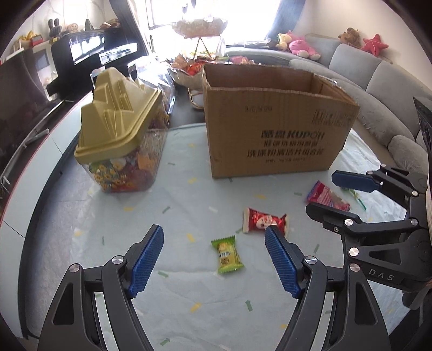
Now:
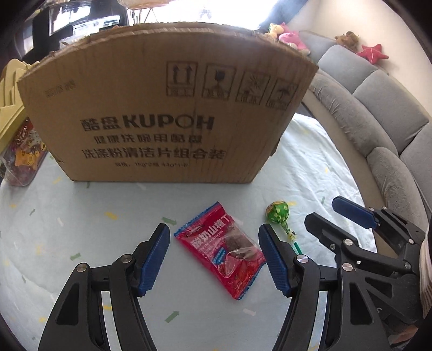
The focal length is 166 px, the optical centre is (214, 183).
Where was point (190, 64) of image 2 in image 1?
[323, 111]
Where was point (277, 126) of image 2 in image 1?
[344, 136]
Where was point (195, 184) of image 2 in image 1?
[302, 172]
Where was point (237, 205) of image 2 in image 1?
[326, 182]
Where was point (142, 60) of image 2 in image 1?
[308, 106]
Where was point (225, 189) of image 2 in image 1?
[318, 174]
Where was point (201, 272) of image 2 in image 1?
hidden
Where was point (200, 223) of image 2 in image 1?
[316, 191]
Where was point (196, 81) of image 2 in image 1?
[323, 117]
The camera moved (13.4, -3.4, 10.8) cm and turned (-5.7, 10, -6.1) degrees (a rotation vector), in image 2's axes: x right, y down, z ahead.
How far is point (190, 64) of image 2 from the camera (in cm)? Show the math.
In image 1: (323, 111)
Lens distortion: too large to triangulate
Estimated depth ≈ 7.1 cm
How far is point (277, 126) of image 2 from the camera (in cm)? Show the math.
In image 1: (344, 136)
Lens distortion: too large to triangulate
Estimated depth ≈ 11.6 cm
